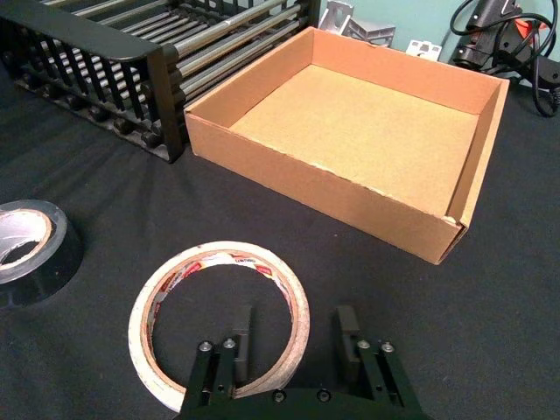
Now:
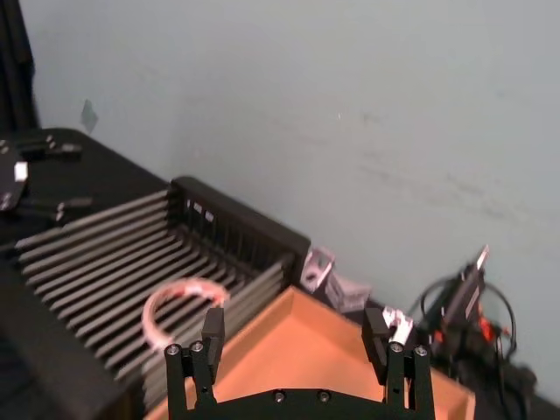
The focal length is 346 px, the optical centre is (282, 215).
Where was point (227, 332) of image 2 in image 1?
[252, 55]
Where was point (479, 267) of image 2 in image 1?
out of view
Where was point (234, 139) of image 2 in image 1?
out of view
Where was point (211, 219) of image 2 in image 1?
out of view
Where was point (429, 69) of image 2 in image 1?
out of view
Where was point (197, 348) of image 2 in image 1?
on the gripper
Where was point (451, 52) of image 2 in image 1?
out of view
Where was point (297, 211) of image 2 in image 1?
out of view
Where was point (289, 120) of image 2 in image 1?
out of view
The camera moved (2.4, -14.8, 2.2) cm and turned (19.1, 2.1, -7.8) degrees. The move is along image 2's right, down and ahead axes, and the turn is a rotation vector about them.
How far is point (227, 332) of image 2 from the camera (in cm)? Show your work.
Match in image 1: (252, 55)
Lens distortion: small
Corrected for the turn = (252, 55) rotated by (-19.1, -2.1, 7.8) degrees = (255, 177)
Parallax in y = 177 − 332 = -155 px
Pixels from centre = 177 − 215 = -38 px
Depth = (focal length × move down − pixels from centre × move ahead) ÷ parallax = (346 × (-14.8) − (-38) × 2.2) ÷ (-155) = (-5120.8 − (-83.6)) ÷ (-155) = -5037.2 ÷ (-155) = 32.5 cm
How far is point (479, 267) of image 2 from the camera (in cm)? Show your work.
Match in image 1: out of view, so can't triangulate
Depth by eye ≈ 35.5 cm
